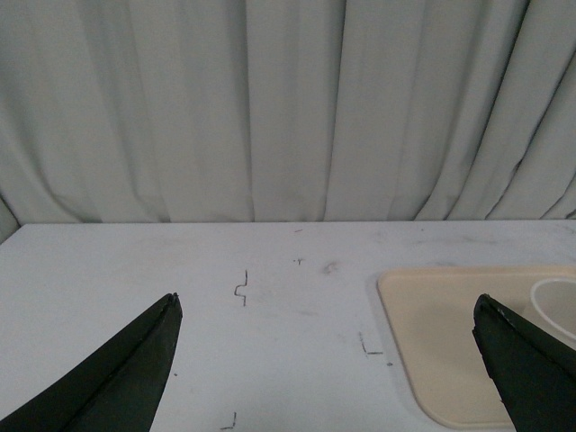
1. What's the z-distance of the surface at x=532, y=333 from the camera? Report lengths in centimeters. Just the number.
8.1
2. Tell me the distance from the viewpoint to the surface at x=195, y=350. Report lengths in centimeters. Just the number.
39.2
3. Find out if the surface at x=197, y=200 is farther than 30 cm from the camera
Yes
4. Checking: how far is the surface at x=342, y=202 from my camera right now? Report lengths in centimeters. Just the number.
58.7
